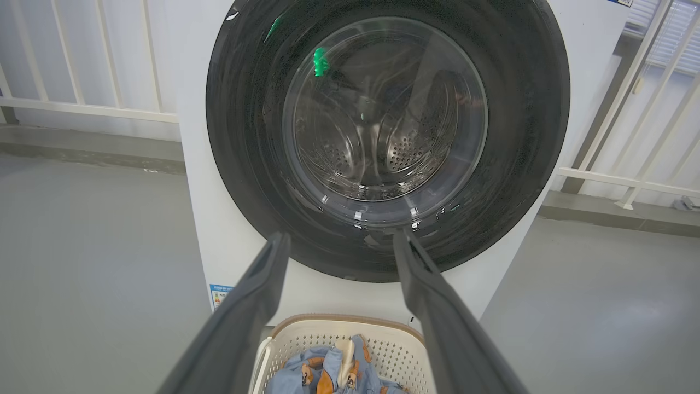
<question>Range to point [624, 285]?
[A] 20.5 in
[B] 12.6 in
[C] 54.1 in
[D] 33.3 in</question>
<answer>[D]</answer>
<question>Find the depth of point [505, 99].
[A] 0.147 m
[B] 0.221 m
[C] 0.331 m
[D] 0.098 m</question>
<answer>[C]</answer>
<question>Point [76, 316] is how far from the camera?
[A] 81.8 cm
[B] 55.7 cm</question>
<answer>[B]</answer>
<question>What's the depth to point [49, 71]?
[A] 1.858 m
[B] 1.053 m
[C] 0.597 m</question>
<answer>[B]</answer>
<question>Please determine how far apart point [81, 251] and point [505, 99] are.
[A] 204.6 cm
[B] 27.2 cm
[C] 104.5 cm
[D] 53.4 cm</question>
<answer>[C]</answer>
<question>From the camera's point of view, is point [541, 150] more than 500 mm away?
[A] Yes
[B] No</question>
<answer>[B]</answer>
